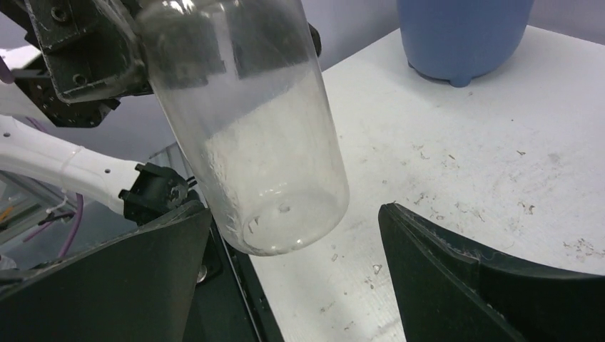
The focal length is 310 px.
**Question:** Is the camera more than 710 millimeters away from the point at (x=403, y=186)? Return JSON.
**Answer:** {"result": false}

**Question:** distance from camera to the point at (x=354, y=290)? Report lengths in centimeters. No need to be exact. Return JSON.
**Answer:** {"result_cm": 39}

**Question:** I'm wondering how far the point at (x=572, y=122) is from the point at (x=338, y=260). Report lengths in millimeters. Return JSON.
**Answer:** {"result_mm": 401}

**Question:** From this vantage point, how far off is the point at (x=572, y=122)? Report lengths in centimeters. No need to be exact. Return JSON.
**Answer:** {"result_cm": 45}

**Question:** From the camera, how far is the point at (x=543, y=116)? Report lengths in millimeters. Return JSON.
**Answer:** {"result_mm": 473}

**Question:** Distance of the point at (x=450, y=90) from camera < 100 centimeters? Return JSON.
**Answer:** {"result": true}

